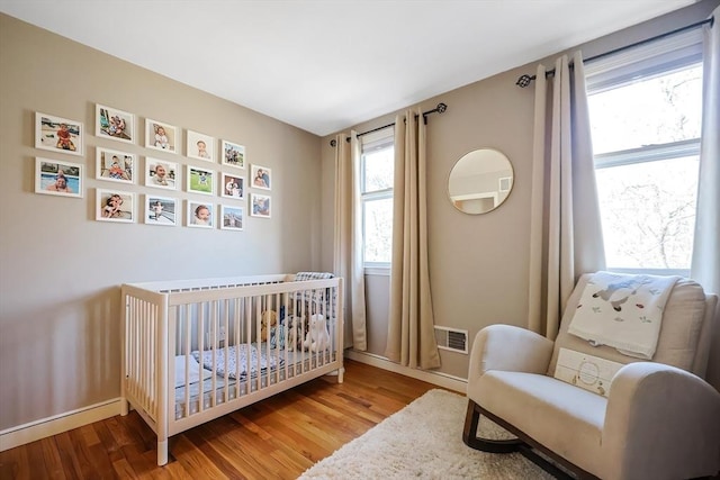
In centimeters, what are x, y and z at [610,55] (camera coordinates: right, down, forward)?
(149, -110, 180)

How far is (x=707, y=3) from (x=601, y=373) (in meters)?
1.98

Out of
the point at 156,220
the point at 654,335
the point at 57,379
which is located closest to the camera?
the point at 654,335

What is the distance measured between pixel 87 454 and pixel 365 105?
2.98 meters

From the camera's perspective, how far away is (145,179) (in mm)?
2125

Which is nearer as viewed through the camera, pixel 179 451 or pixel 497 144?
pixel 179 451

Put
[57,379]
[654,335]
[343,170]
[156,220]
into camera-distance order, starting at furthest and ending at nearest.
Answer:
1. [343,170]
2. [156,220]
3. [57,379]
4. [654,335]

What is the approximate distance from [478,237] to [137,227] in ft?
8.05

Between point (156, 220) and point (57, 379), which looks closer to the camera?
point (57, 379)

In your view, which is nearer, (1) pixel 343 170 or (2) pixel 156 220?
(2) pixel 156 220

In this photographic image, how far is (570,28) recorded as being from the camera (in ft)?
5.88

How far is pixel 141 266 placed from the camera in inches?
82.8

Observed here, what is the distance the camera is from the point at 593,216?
1776 mm

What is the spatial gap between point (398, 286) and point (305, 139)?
6.14 ft

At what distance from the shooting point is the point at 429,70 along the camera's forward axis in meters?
2.21

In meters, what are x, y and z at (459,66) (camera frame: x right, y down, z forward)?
(0.72, -1.24, 2.17)

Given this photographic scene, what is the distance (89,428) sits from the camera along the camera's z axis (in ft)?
5.88

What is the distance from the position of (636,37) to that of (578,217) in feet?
3.49

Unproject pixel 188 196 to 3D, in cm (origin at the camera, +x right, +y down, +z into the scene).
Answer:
(-133, -34, 235)

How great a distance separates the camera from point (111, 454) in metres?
1.56

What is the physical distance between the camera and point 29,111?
1717 millimetres

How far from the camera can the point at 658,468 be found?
1031 mm

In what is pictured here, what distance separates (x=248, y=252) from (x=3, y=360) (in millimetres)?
1529
